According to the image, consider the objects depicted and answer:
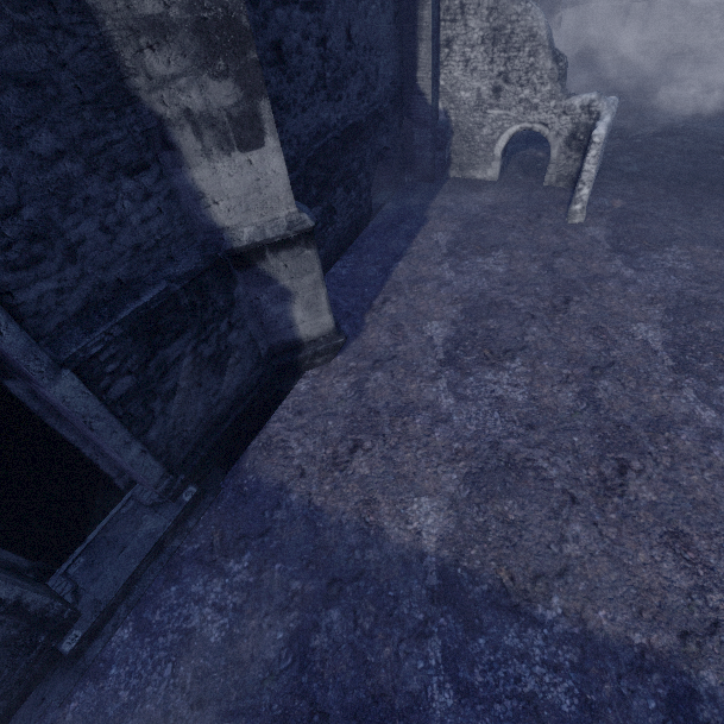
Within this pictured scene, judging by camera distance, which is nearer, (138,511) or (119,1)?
(119,1)

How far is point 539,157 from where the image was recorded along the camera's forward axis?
11.6 m

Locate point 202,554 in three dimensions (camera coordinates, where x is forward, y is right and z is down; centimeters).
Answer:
(456, -189, 228)

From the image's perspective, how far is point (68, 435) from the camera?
13.7 feet

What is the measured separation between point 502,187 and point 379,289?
5535mm

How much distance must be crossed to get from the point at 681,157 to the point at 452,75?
676 centimetres

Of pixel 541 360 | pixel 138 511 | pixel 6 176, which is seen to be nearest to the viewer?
pixel 6 176

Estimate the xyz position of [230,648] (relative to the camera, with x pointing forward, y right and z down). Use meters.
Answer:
(3.87, -1.32, 2.88)

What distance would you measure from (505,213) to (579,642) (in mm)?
8750

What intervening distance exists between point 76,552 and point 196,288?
343cm

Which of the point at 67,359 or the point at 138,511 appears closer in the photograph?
the point at 67,359

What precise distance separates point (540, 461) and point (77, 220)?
5.64 meters

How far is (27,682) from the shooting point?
12.3ft

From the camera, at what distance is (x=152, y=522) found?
15.4 ft

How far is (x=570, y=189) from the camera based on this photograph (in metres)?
9.85

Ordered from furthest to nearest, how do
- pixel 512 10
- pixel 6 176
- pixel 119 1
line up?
pixel 512 10 → pixel 119 1 → pixel 6 176

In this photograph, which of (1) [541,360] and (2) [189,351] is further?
(1) [541,360]

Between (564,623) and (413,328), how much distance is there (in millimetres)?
4580

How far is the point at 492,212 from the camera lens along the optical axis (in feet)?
31.3

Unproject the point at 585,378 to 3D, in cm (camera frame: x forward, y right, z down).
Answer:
(560, 331, 24)

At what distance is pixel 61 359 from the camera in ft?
11.6

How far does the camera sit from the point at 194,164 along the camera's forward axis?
418cm

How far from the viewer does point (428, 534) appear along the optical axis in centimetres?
437
